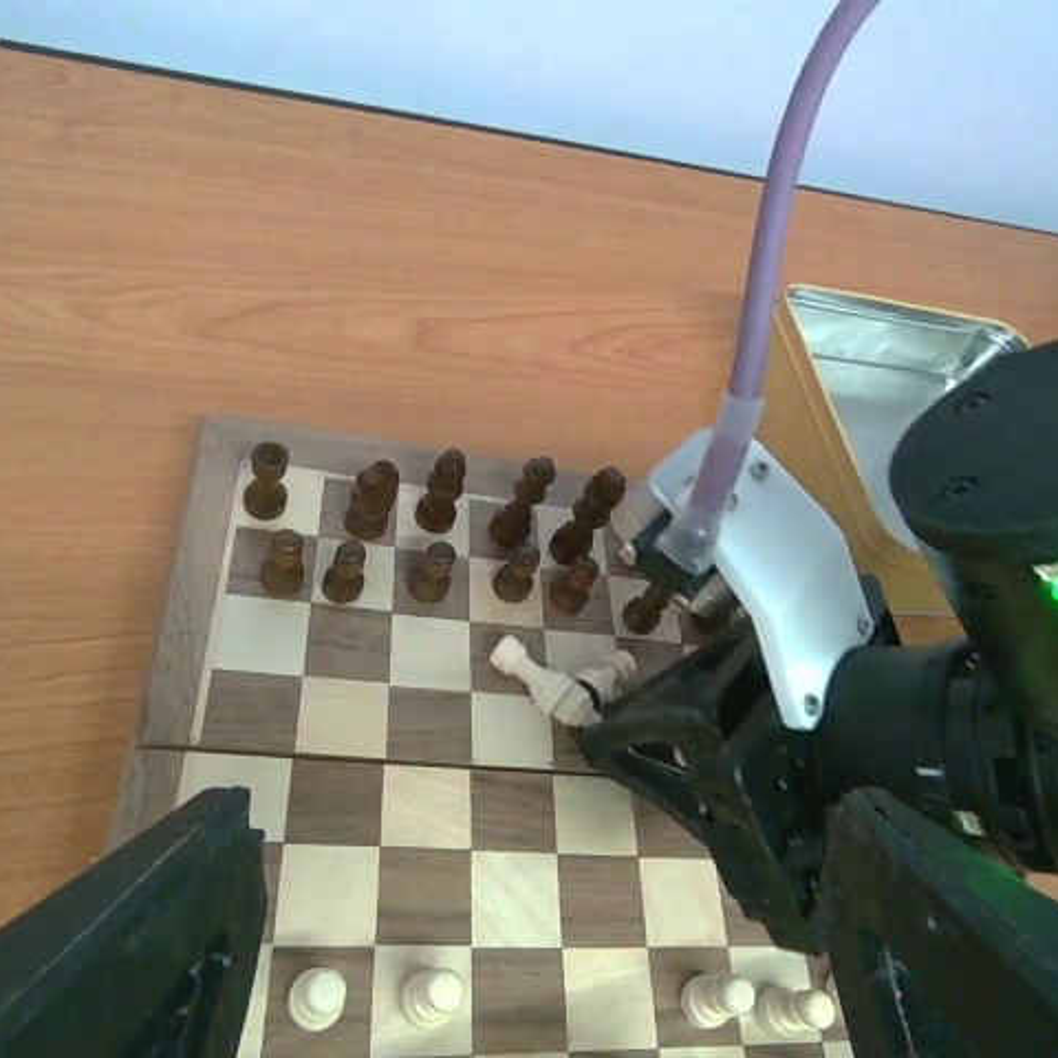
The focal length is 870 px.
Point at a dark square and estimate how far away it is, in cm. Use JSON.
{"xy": [351, 640], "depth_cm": 31.8}
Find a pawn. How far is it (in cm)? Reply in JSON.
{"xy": [342, 585], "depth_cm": 31.8}
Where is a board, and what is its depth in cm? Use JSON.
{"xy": [444, 832], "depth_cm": 28.9}
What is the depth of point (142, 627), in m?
0.322
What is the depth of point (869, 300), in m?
0.500
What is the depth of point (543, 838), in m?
0.299
